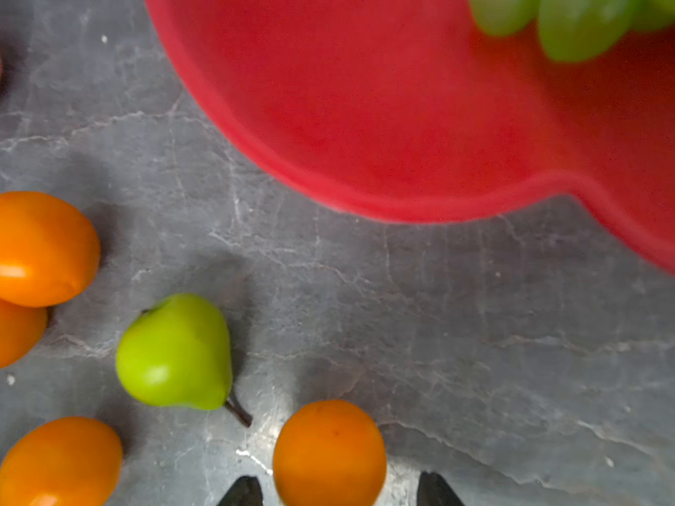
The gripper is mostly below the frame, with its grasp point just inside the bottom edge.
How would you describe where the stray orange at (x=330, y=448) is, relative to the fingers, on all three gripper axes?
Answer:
0.1 centimetres left / 1.5 centimetres up / 0.1 centimetres forward
